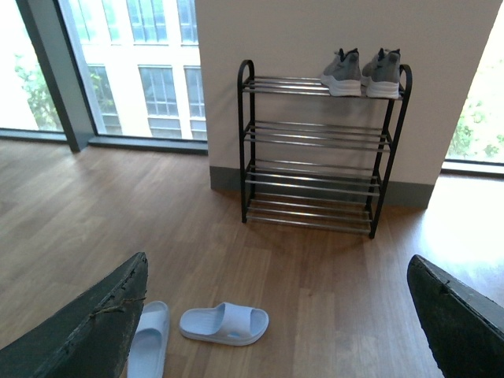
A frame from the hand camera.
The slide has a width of 4 inches.
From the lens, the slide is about 30 inches away.
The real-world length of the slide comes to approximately 9 inches.
